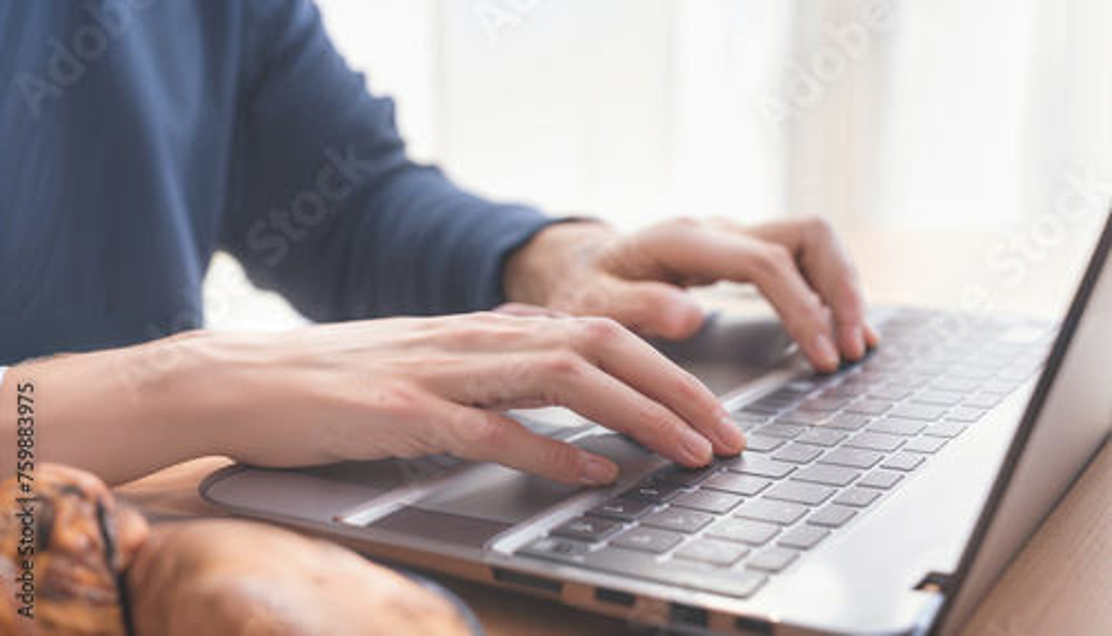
<question>am i right that the keyboard key at column 712, row 552 is further from camera than the trackpad at column 525, row 488</question>
<answer>Nope.</answer>
<question>am i right that the surface at column 50, row 38 is further from camera than the laptop keyboard</question>
<answer>Yep.</answer>
<question>am i right that the surface at column 94, row 12 is further from camera than the surface at column 579, row 376</question>
<answer>Yep.</answer>
<question>Need depth of the surface at column 179, row 428 from the camera. [cm] Answer in a sentence.</question>
<answer>Relative to the camera, the surface at column 179, row 428 sits at a depth of 59.5 centimetres.</answer>
<question>Tell me how far it is between the laptop keyboard at column 803, row 459 and the trackpad at column 525, row 488. [cm] Answer in a sentence.</question>
<answer>The real-world distance between the laptop keyboard at column 803, row 459 and the trackpad at column 525, row 488 is approximately 9.6 centimetres.</answer>
<question>how far away is the keyboard key at column 712, row 552 from the surface at column 579, row 376
[cm] Answer in a sentence.</question>
<answer>In the real scene, the surface at column 579, row 376 and the keyboard key at column 712, row 552 are separated by 11.4 centimetres, point to point.</answer>
